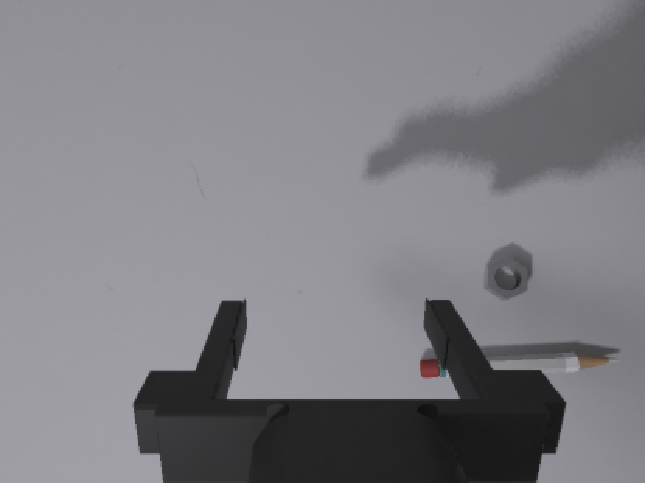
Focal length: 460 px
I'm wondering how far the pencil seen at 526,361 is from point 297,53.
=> 22.4 centimeters
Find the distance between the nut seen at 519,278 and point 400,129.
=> 10.7 centimeters
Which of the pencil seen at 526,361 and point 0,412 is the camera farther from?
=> point 0,412
